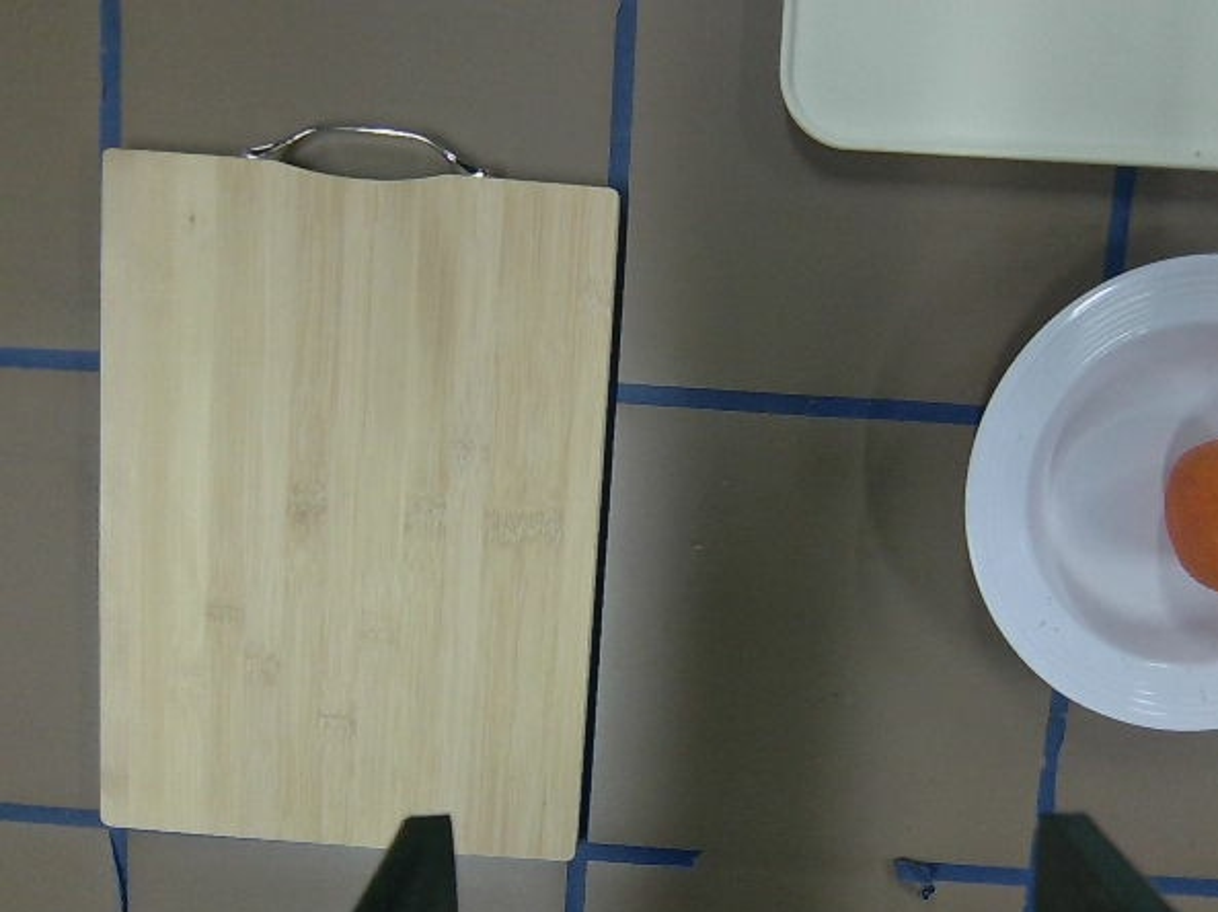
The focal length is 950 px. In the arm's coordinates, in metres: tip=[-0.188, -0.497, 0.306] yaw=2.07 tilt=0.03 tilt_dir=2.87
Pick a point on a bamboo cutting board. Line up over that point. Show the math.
Bamboo cutting board: pixel (354, 370)
Spot straight below the gripper: (680, 553)
Gap right in the picture ~ -0.152 m
Gap up in the picture ~ 0.093 m
Picture right, in the arm's axes = (cos(yaw), sin(yaw)) = (cos(2.07), sin(2.07)) = (-0.479, 0.878)
Picture up, in the arm's axes = (-sin(yaw), cos(yaw)) = (-0.878, -0.479)
Move = gap right * picture right + gap up * picture up = -0.152 * (-0.479, 0.878) + 0.093 * (-0.878, -0.479) = (-0.009, -0.178) m
Goal = tip + move = (-0.188, -0.497) + (-0.009, -0.178) = (-0.197, -0.675) m
Length of the move = sqrt((-0.009)**2 + (-0.178)**2) = 0.178 m
Lined up before the move (within 0.02 m)? 0.178 >= 0.02, so no
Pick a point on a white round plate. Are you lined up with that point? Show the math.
White round plate: pixel (1188, 350)
Spot straight below the gripper: (680, 553)
Gap right in the picture ~ 0.238 m
Gap up in the picture ~ 0.096 m
Picture right, in the arm's axes = (cos(yaw), sin(yaw)) = (cos(2.07), sin(2.07)) = (-0.479, 0.878)
Picture up, in the arm's axes = (-sin(yaw), cos(yaw)) = (-0.878, -0.479)
Move = gap right * picture right + gap up * picture up = 0.238 * (-0.479, 0.878) + 0.096 * (-0.878, -0.479) = (-0.198, 0.163) m
Goal = tip + move = (-0.188, -0.497) + (-0.198, 0.163) = (-0.386, -0.334) m
Length of the move = sqrt((-0.198)**2 + 0.163**2) = 0.256 m
Lined up (within 0.02 m)? 0.256 >= 0.02, so no
